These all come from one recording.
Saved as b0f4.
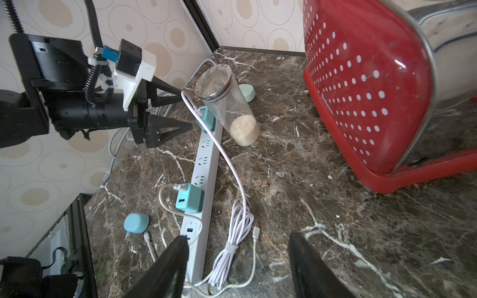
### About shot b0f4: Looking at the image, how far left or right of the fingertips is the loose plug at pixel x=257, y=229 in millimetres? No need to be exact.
Right by 32 mm

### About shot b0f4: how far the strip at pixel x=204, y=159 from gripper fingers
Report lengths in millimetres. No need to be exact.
286 mm

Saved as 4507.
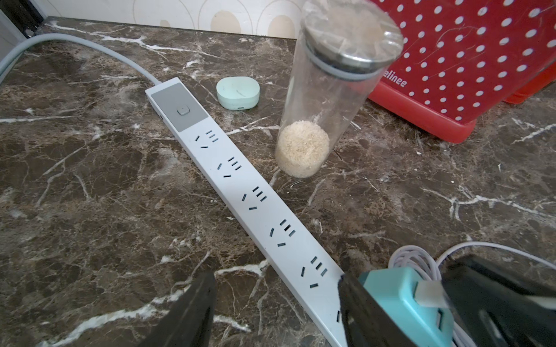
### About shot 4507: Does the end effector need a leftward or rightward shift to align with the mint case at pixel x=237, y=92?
Left

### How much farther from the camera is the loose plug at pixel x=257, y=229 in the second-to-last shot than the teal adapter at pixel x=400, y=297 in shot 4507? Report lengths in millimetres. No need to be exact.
163 mm

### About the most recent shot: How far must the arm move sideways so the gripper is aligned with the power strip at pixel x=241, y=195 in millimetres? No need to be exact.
Left by 35 mm

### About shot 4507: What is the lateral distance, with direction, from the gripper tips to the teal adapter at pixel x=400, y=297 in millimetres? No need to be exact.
Right by 74 mm

